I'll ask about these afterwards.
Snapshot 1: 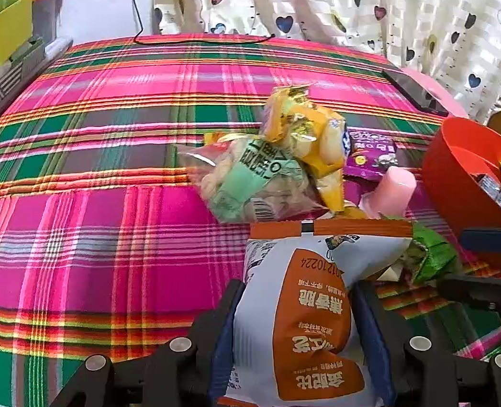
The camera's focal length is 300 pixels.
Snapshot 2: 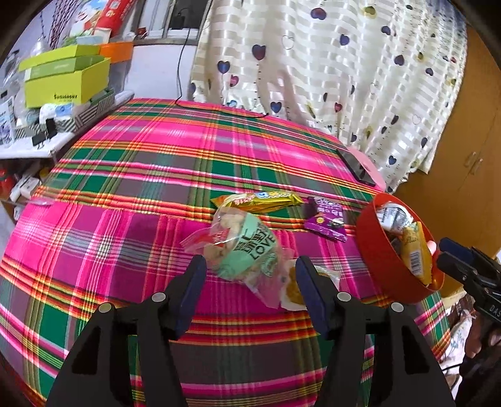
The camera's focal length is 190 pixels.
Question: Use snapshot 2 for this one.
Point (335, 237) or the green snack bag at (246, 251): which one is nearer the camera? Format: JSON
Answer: {"value": "green snack bag at (246, 251)"}

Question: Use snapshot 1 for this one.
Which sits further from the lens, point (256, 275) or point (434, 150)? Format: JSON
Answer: {"value": "point (434, 150)"}

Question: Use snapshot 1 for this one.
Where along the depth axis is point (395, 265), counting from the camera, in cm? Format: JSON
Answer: {"value_cm": 18.4}

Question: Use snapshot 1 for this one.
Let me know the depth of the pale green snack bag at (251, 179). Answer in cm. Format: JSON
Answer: {"value_cm": 18.5}

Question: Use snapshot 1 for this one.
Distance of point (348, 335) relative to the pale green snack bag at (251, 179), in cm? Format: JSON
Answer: {"value_cm": 11.7}

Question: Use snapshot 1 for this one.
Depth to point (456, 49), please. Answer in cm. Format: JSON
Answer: {"value_cm": 69.4}

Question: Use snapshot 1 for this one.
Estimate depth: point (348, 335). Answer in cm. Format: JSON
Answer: {"value_cm": 9.0}

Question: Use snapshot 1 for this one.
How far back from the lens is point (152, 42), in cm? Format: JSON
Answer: {"value_cm": 50.3}

